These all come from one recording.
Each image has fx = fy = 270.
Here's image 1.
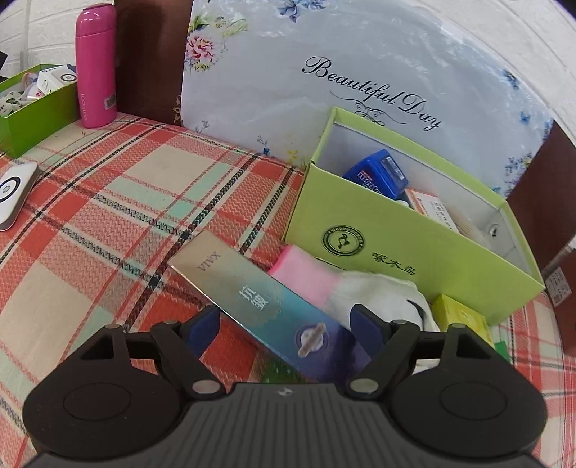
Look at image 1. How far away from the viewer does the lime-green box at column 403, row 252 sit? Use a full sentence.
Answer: Along the camera's viewing axis, the lime-green box at column 403, row 252 is 20.5 cm out.
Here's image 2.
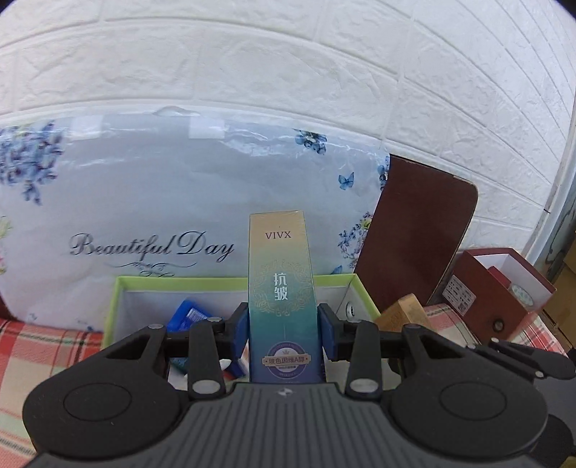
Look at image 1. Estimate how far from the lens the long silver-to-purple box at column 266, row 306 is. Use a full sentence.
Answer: The camera is separated from the long silver-to-purple box at column 266, row 306 by 15.8 cm.
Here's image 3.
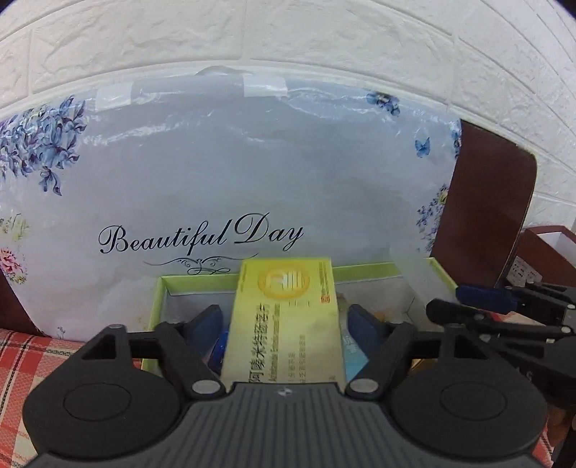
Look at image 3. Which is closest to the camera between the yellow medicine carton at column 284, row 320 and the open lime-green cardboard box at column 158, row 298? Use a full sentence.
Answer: Of the yellow medicine carton at column 284, row 320 and the open lime-green cardboard box at column 158, row 298, the lower depth value goes to the yellow medicine carton.
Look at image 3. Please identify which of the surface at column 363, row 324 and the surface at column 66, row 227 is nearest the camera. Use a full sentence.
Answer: Of the surface at column 66, row 227 and the surface at column 363, row 324, the one nearer the lens is the surface at column 363, row 324.
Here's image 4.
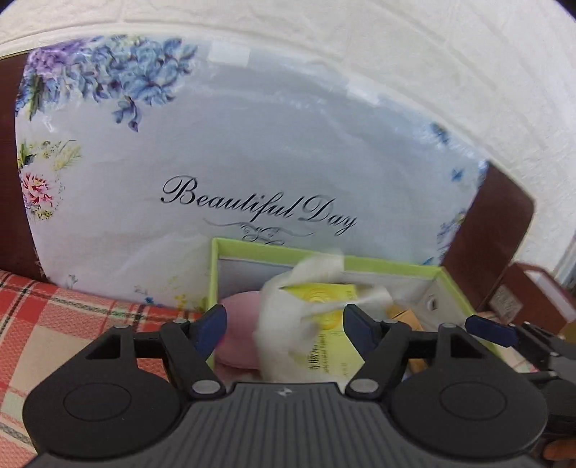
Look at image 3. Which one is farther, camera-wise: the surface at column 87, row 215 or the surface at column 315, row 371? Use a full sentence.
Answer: Given the surface at column 87, row 215 and the surface at column 315, row 371, the farther one from the lens is the surface at column 87, row 215.
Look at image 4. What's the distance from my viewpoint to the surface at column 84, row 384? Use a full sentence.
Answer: The depth of the surface at column 84, row 384 is 4.9 cm.
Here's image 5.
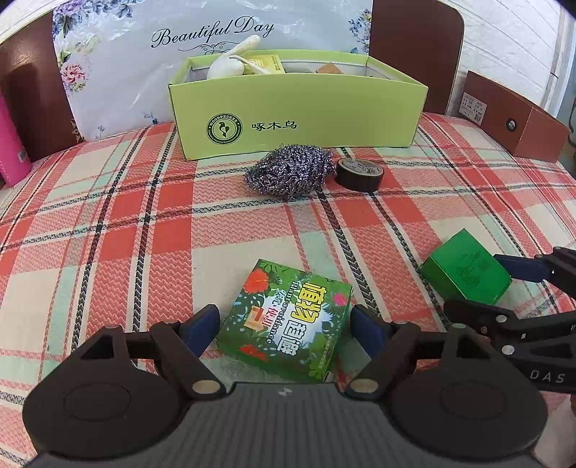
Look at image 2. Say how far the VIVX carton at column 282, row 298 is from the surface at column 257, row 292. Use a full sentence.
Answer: The 3D distance between the VIVX carton at column 282, row 298 and the surface at column 257, row 292 comes to 1.4 cm.
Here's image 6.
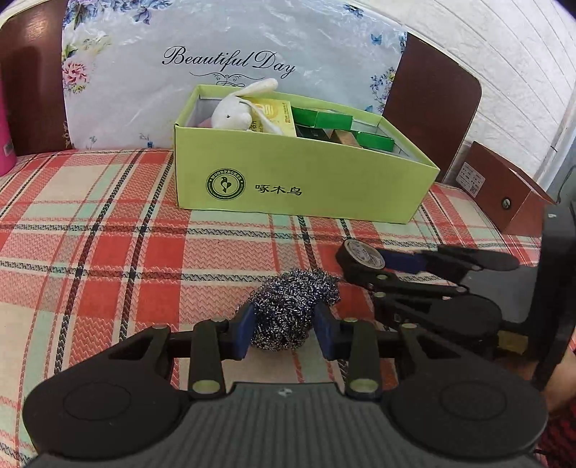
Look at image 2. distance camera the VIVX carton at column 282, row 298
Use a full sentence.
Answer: The z-distance from the camera to the VIVX carton at column 282, row 298 is 13.5 cm.
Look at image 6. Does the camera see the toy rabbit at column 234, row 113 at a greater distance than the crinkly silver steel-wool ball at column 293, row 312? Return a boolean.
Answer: true
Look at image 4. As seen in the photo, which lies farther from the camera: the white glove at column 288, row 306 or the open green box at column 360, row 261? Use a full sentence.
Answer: Between the open green box at column 360, row 261 and the white glove at column 288, row 306, the one that lies farther from the camera is the open green box.
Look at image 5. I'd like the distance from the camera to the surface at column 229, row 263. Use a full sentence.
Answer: From where the picture was taken, the surface at column 229, row 263 is about 18.5 cm away.
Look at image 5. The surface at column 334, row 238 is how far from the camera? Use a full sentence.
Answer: The range from the camera to the surface at column 334, row 238 is 20.1 cm.
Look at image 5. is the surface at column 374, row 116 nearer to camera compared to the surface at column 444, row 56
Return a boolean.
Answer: true
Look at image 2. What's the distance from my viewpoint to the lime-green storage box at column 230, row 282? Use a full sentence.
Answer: The lime-green storage box at column 230, row 282 appears at a camera distance of 27.9 cm.
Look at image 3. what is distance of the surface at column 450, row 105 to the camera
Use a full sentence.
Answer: Along the camera's viewing axis, the surface at column 450, row 105 is 20.6 cm out.
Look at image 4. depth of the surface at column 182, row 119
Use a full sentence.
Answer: The picture puts the surface at column 182, row 119 at a depth of 16.9 cm.
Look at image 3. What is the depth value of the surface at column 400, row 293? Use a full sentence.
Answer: From the look of it, the surface at column 400, row 293 is 27.7 cm from the camera.
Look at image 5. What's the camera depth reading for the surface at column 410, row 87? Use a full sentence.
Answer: The estimated depth of the surface at column 410, row 87 from the camera is 23.4 cm.
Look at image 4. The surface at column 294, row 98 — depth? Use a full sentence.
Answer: The depth of the surface at column 294, row 98 is 17.7 cm.
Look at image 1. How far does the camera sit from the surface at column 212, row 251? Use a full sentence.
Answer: From where the picture was taken, the surface at column 212, row 251 is about 18.4 cm away.
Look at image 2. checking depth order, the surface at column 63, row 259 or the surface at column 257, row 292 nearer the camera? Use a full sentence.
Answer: Depth-wise, of the surface at column 63, row 259 and the surface at column 257, row 292, the nearer is the surface at column 257, row 292.
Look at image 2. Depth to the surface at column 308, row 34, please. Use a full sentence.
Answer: Measured from the camera, the surface at column 308, row 34 is 18.6 cm away.
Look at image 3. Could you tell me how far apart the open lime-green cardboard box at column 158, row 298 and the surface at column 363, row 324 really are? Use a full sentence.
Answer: The open lime-green cardboard box at column 158, row 298 and the surface at column 363, row 324 sit about 15.9 cm from each other.
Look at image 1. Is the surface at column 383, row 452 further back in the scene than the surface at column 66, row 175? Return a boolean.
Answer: false
